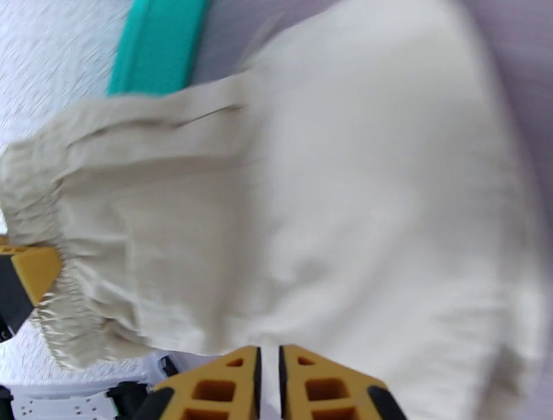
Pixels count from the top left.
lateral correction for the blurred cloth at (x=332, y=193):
right
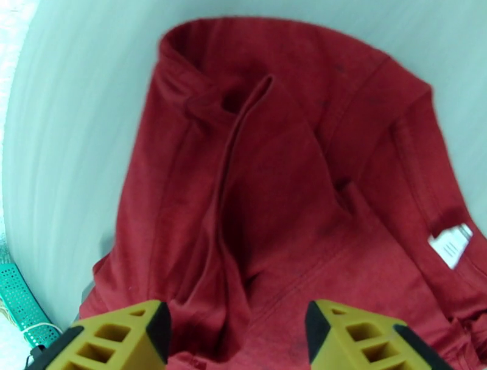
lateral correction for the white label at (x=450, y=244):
right
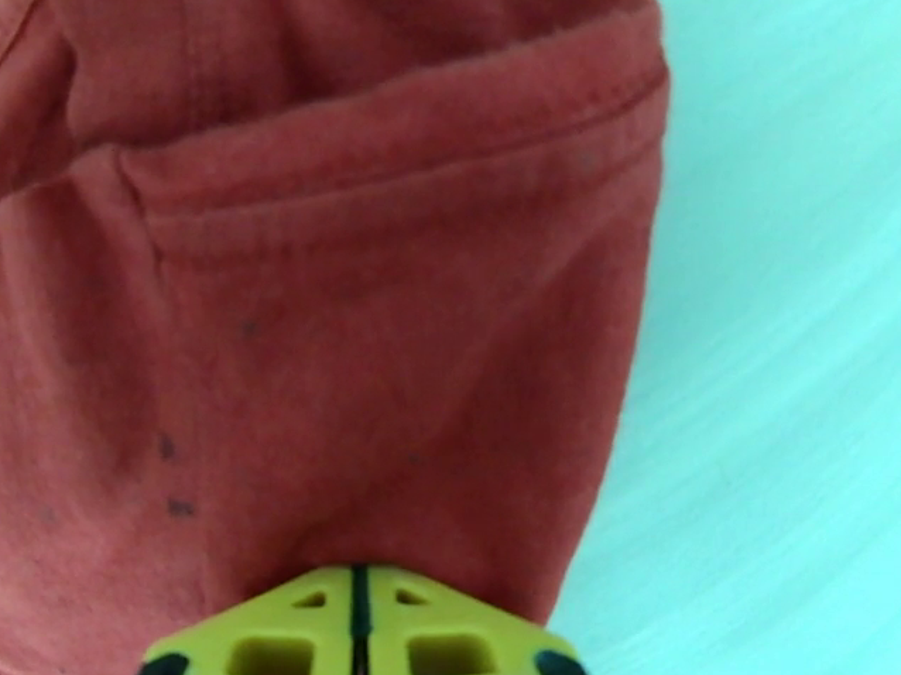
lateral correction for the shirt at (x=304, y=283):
left
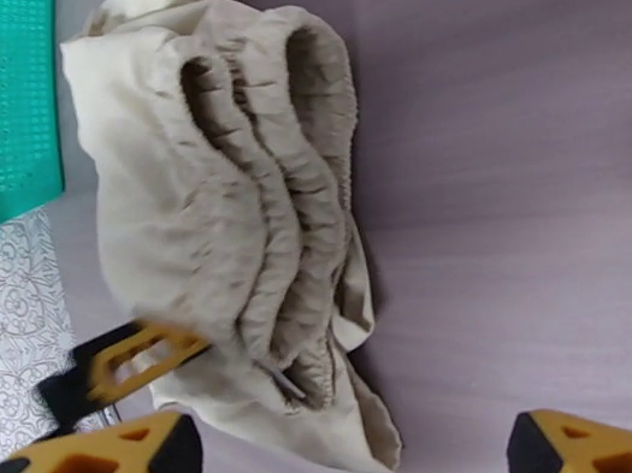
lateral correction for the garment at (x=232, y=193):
left
